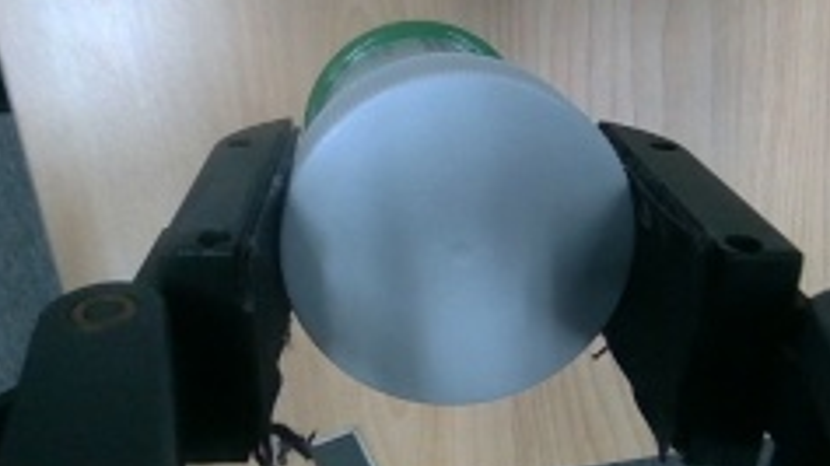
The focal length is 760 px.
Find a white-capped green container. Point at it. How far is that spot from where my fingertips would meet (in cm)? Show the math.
Where the fingertips would meet: pixel (426, 194), depth ≈ 11.2 cm
White-capped green container: pixel (450, 240), depth ≈ 8.4 cm
Ahead = object depth - fingertip depth = 8.4 - 11.2 = -2.8 cm
Right of the fingertips ≈ 0.0 cm
Down from the fingertips ≈ 0.3 cm
Straight-line distance = sqrt(ahead^2 + right^2 + down^2) = sqrt((-2.8)^2 + 0.0^2 + 0.3^2) = 2.8 cm
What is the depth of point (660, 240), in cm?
8.1
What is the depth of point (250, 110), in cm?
27.8
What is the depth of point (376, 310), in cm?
8.6
